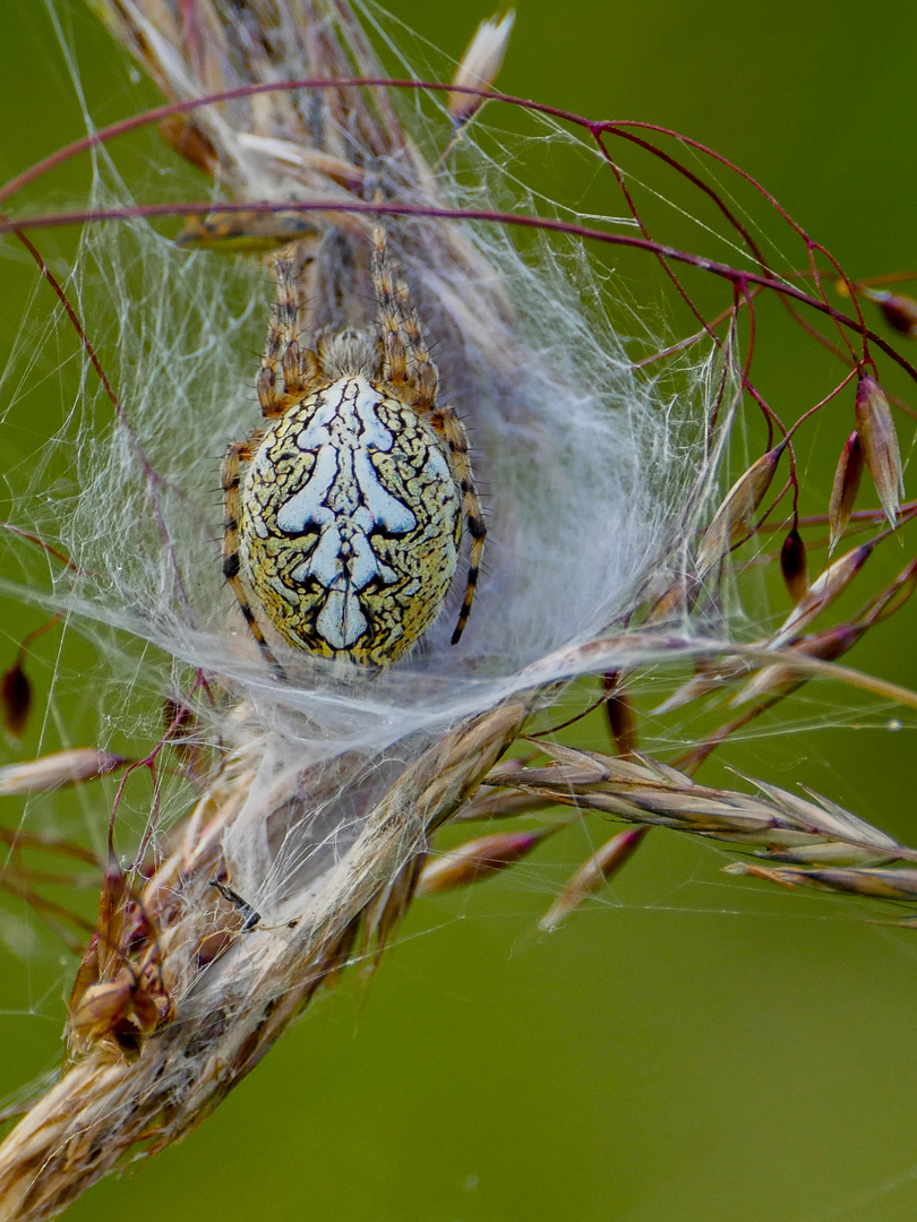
| the spider at pixel <351, 487> grip opening | 0.9 centimetres |
| the brown seed pod at pixel <880, 444> depth | 3.8 centimetres |
| the spider at pixel <351, 487> camera distance | 4.3 centimetres |
| max dimension of the spider at pixel <351, 487> | 1.5 centimetres |
